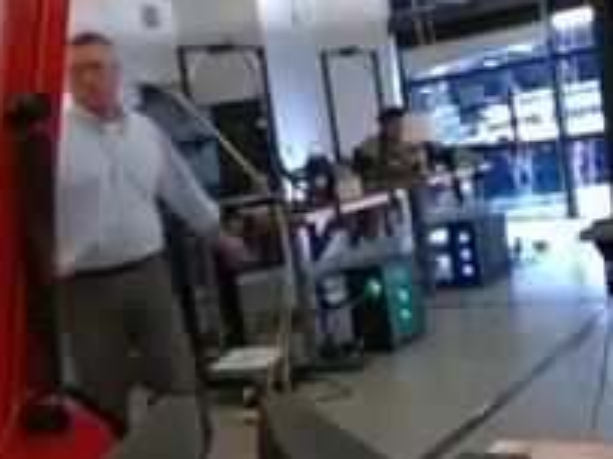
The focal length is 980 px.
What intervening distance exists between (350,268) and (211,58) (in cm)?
146.1

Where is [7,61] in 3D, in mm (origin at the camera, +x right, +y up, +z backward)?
(-78, 44, -246)

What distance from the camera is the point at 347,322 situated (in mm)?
4771

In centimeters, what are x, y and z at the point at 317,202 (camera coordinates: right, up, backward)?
(3.1, 13.1, -489.9)

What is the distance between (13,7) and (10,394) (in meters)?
0.10

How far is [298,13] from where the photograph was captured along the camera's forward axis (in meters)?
5.64

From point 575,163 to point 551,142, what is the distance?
0.17 meters

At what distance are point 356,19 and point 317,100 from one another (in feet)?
1.72

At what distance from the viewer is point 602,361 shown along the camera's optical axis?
4.14 m

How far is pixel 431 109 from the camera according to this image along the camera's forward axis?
561.6 cm

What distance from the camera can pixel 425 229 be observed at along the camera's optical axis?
5.52 m

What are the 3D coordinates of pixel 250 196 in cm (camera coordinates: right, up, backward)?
(-27.5, 15.3, -459.5)

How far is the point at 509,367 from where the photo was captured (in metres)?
4.25

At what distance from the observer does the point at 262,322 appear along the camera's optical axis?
15.735 ft

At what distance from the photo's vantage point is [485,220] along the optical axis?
558.1 cm

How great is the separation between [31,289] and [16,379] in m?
0.02

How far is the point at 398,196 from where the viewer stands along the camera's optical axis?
533.6 cm
